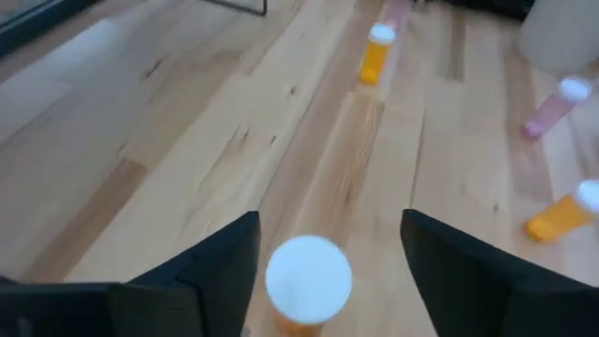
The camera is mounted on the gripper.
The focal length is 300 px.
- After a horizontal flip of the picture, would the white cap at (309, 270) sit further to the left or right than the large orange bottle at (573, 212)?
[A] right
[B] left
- [A] right
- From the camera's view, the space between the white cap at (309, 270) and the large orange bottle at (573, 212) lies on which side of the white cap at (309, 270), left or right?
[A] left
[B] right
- [B] right
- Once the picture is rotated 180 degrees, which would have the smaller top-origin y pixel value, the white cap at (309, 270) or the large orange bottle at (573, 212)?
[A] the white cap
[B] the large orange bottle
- [A] the white cap
